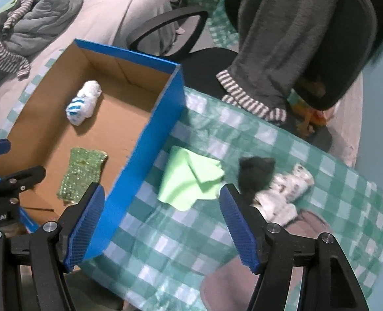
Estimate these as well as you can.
[INFO] viewer distance to the table seen at (235, 133): 13.5 inches
[INFO] depth at the lime green cloth seen at (186, 177): 12.5 inches
[INFO] the patterned white sock seen at (285, 194) depth: 10.9 inches
[INFO] camera-nearest of the spot at (210, 36) and the black sock seen at (255, 175): the black sock seen at (255, 175)
[INFO] the brown-grey cloth seen at (230, 294) distance from the black sock seen at (255, 175): 7.0 inches
[INFO] the brown-grey cloth seen at (230, 294) camera range: 9.1 inches
